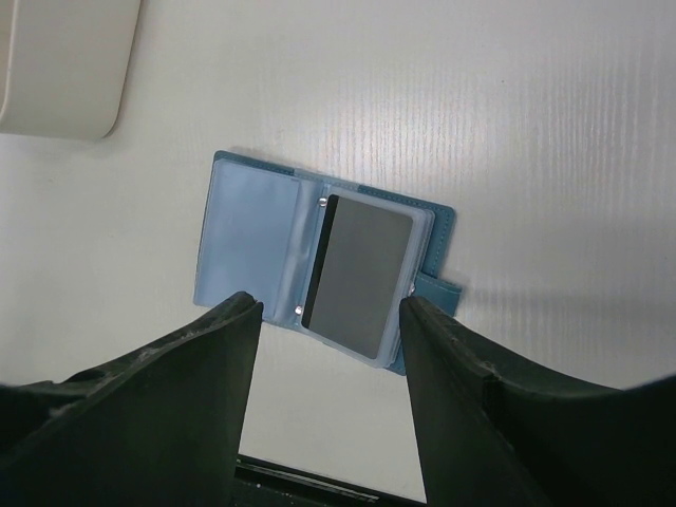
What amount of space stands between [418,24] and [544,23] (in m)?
0.063

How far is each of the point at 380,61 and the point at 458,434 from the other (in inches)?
8.30

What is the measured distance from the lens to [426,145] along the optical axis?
230 mm

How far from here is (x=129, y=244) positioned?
0.326 m

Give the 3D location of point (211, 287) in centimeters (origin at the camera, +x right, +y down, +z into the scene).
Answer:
(-7.9, 2.4, 26.6)

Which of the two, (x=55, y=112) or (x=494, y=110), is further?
(x=55, y=112)

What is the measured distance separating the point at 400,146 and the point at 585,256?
112 mm

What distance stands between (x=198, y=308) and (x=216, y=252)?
66 millimetres

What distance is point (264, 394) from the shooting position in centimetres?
29.2

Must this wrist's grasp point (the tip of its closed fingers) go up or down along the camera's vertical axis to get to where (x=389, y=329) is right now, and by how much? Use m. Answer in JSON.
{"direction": "down", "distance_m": 0.026}

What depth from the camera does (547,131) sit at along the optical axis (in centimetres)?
20.7

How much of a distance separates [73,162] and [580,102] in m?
0.364

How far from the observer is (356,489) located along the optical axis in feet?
0.895

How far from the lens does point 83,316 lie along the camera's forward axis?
0.357m

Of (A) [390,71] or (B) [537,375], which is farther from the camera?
(A) [390,71]

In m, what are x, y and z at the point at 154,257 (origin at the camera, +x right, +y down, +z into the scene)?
(-0.139, 0.005, 0.317)

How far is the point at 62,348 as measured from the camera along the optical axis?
37.4 cm

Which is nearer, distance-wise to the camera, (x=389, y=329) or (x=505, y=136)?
(x=505, y=136)

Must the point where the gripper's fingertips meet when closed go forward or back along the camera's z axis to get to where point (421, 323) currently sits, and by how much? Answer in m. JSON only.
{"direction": "back", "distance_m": 0.037}

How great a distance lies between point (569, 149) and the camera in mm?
204

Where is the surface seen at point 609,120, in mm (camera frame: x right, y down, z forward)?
(131, -62, 196)

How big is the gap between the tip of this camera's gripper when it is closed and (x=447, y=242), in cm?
10.8

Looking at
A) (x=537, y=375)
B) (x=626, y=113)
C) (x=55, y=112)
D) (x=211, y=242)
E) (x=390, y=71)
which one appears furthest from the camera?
(x=55, y=112)

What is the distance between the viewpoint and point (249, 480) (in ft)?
1.000

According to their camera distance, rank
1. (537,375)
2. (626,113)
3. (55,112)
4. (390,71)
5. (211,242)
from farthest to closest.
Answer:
(55,112) → (211,242) → (390,71) → (626,113) → (537,375)

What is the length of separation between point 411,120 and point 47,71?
9.25 inches

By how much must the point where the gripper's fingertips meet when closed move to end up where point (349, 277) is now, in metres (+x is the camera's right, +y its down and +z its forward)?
(0.011, -0.003, 0.094)
